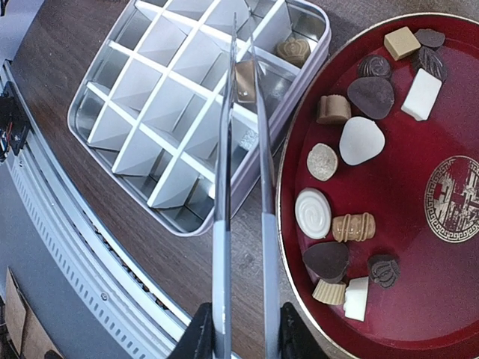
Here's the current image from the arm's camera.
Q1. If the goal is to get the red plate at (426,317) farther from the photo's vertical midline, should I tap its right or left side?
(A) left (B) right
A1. A

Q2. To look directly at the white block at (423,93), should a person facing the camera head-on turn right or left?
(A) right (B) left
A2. B

